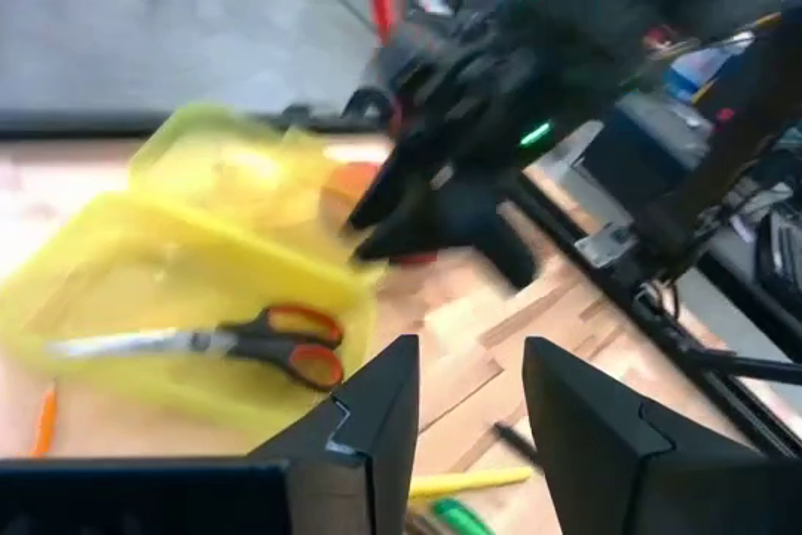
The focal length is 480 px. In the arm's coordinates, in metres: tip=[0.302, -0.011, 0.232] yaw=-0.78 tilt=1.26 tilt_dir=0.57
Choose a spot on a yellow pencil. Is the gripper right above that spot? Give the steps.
Yellow pencil: at (449, 483)
Spot straight below the gripper: below the picture
Offset right in the picture ≈ 0.149 m
Offset up in the picture ≈ 0.093 m
Picture right, in the arm's axes = (cos(yaw), sin(yaw)) = (cos(-0.78), sin(-0.78)) = (0.711, -0.703)
Picture up, in the arm's axes = (-sin(yaw), cos(yaw)) = (0.703, 0.711)
Move = offset right × picture right + offset up × picture up = 0.149 × (0.711, -0.703) + 0.093 × (0.703, 0.711) = (0.171, -0.039) m
Goal = tip + move = (0.302, -0.011) + (0.171, -0.039) = (0.473, -0.050) m
Length of the move = √(0.171² + (-0.039)²) = 0.175 m
Lined up (within 0.02 m)? 0.175 ≥ 0.02, so no
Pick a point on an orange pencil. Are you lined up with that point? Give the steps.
Orange pencil: at (49, 401)
Spot straight below the gripper: below the picture
Offset right in the picture ≈ -0.108 m
Offset up in the picture ≈ 0.083 m
Picture right, in the arm's axes = (cos(yaw), sin(yaw)) = (cos(-0.78), sin(-0.78)) = (0.711, -0.703)
Picture up, in the arm's axes = (-sin(yaw), cos(yaw)) = (0.703, 0.711)
Move = offset right × picture right + offset up × picture up = -0.108 × (0.711, -0.703) + 0.083 × (0.703, 0.711) = (-0.018, 0.135) m
Goal = tip + move = (0.302, -0.011) + (-0.018, 0.135) = (0.284, 0.124) m
Length of the move = √((-0.018)² + 0.135²) = 0.136 m
Lined up (within 0.02 m)? 0.136 ≥ 0.02, so no
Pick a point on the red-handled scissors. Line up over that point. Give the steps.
Red-handled scissors: at (291, 339)
Spot straight below the gripper: below the picture
Offset right in the picture ≈ 0.008 m
Offset up in the picture ≈ 0.164 m
Picture right, in the arm's axes = (cos(yaw), sin(yaw)) = (cos(-0.78), sin(-0.78)) = (0.711, -0.703)
Picture up, in the arm's axes = (-sin(yaw), cos(yaw)) = (0.703, 0.711)
Move = offset right × picture right + offset up × picture up = 0.008 × (0.711, -0.703) + 0.164 × (0.703, 0.711) = (0.121, 0.111) m
Goal = tip + move = (0.302, -0.011) + (0.121, 0.111) = (0.423, 0.100) m
Length of the move = √(0.121² + 0.111²) = 0.164 m
Lined up before the move (within 0.02 m)? 0.164 ≥ 0.02, so no
